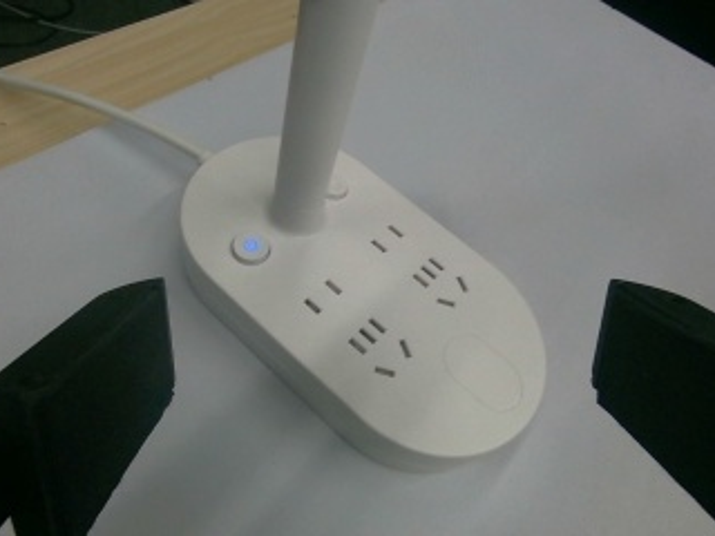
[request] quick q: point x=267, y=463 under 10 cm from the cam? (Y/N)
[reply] N.
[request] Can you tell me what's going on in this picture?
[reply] A white, rounded power-outlet base with a post rising from it sits on a pale surface, with a cord running off to the left. Two dark gripper fingers reach in from either side. A strip of light wood shows in the upper left.
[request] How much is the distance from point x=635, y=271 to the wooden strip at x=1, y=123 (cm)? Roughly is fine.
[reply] I get 38 cm.
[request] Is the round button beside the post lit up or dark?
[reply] Lit up, glowing blue.
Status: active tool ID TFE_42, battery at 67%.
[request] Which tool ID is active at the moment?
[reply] TFE_42
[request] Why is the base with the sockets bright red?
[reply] It isn't red; it's white.
